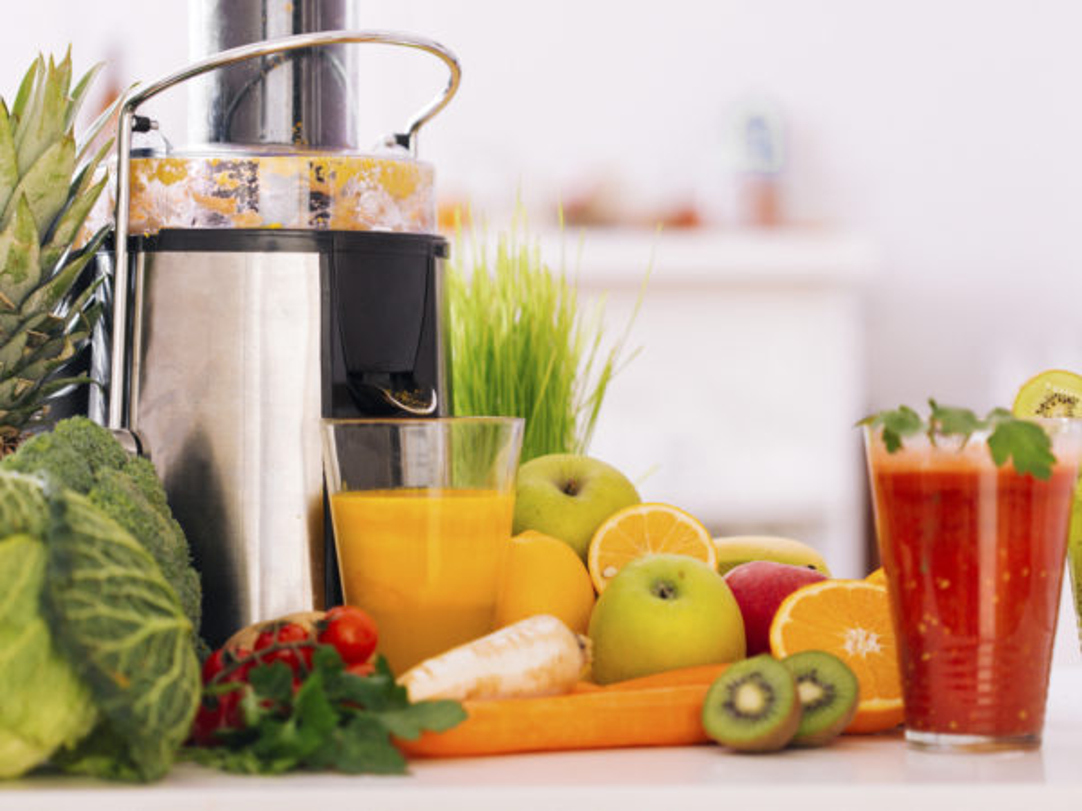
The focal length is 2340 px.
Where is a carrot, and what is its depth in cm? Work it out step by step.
Location: (570, 723)
Edges: (397, 741), (700, 709)
Size in pixels = sqrt((700 - 397)^2 + (741 - 709)^2) = 305 px
Real size ≈ 15.3 cm
Distance = focal length * real size / size in pixels = 2340 * 15.3 / 305 = 117.4 cm
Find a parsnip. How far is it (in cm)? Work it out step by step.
Location: (505, 664)
Edges: (401, 683), (588, 647)
Size in pixels = sqrt((588 - 401)^2 + (683 - 647)^2) = 190 px
Real size ≈ 9.9 cm
Distance = focal length * real size / size in pixels = 2340 * 9.9 / 190 = 121.9 cm
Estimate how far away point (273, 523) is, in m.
1.349
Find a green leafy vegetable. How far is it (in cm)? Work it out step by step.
Location: (121, 631)
Edges: (64, 491), (172, 761)
Size in pixels = sqrt((172 - 64)^2 + (761 - 491)^2) = 291 px
Real size ≈ 13.4 cm
Distance = focal length * real size / size in pixels = 2340 * 13.4 / 291 = 107.8 cm
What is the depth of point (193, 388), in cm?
135.1
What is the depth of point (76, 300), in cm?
141.2
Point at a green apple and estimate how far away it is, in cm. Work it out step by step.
Location: (664, 619)
Edges: (590, 637), (736, 602)
Size in pixels = sqrt((736 - 590)^2 + (637 - 602)^2) = 150 px
Real size ≈ 8.3 cm
Distance = focal length * real size / size in pixels = 2340 * 8.3 / 150 = 129.5 cm
